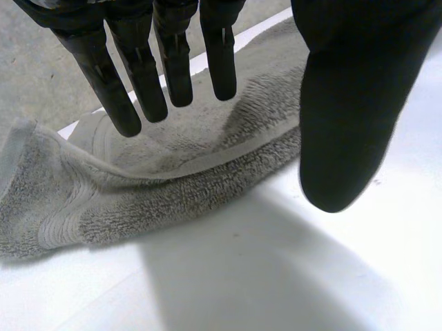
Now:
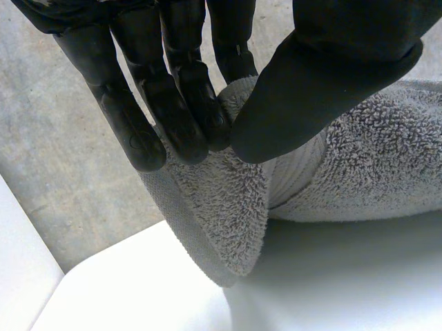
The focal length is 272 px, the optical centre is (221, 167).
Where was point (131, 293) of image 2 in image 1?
out of view
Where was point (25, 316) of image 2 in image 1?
out of view
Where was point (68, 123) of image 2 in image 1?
out of view
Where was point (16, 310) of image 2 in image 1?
out of view
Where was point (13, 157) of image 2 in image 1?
out of view
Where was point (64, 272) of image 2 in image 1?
out of view
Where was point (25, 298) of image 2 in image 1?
out of view
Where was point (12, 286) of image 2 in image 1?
out of view
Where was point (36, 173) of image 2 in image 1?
out of view
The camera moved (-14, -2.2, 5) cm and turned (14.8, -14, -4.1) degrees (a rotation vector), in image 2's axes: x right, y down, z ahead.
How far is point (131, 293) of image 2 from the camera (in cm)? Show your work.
In image 1: out of view, so can't triangulate
Depth by eye ≈ 38.6 cm
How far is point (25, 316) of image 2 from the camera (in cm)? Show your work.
In image 1: out of view, so can't triangulate
Depth by eye ≈ 40.5 cm
